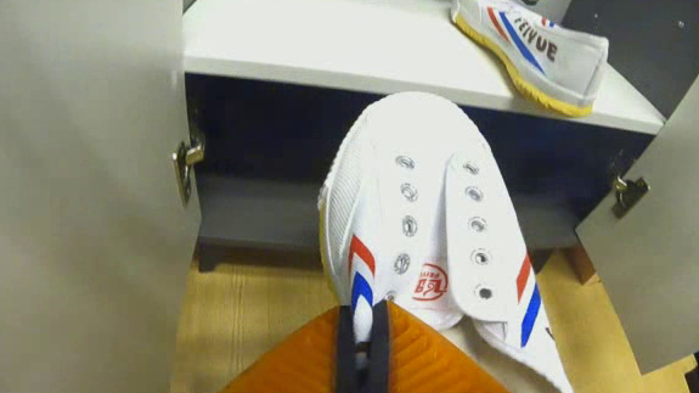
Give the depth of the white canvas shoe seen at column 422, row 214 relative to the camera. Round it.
0.18 metres
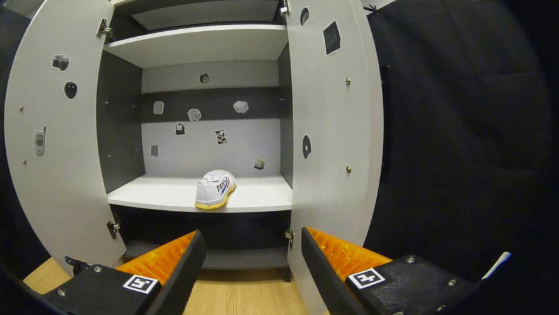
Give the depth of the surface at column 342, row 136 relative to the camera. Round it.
0.21 metres
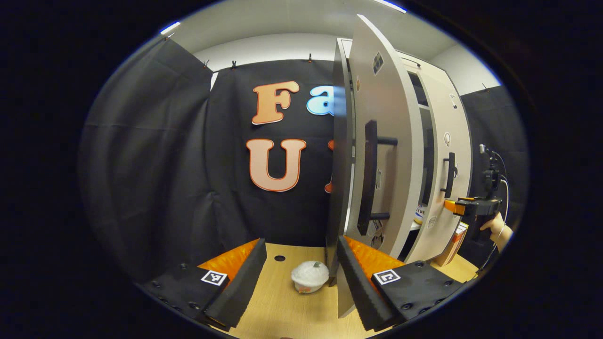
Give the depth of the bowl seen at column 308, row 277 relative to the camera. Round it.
0.40 metres
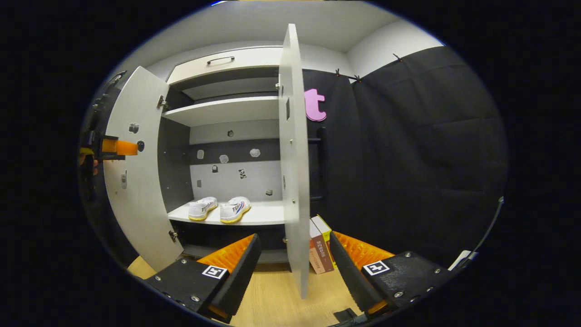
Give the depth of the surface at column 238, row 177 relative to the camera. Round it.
0.66 metres
